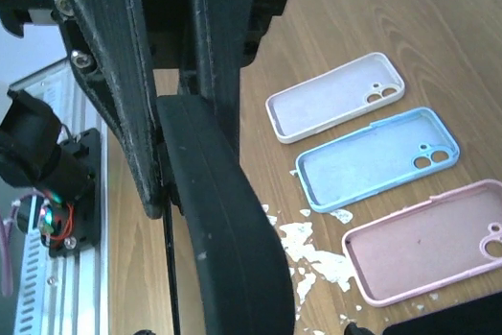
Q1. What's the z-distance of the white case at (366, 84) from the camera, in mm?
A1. 432

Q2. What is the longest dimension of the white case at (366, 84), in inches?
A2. 6.0

